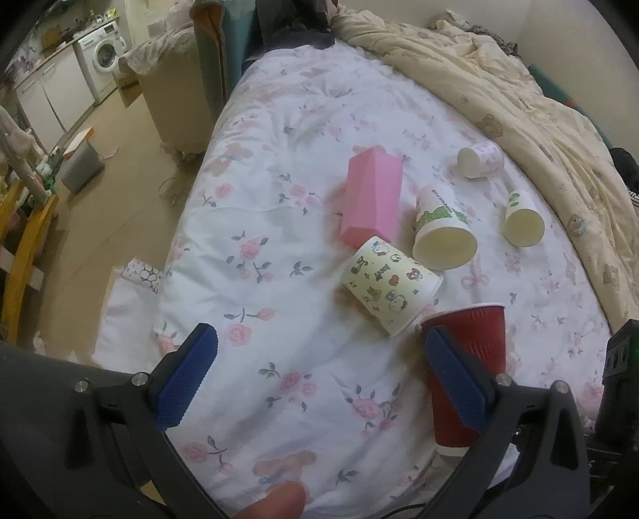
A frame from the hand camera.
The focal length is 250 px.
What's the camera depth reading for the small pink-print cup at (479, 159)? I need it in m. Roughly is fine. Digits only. 0.31
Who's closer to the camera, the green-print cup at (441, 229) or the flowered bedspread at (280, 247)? green-print cup
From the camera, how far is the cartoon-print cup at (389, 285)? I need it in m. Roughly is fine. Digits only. 0.19
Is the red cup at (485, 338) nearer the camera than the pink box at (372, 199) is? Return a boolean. true
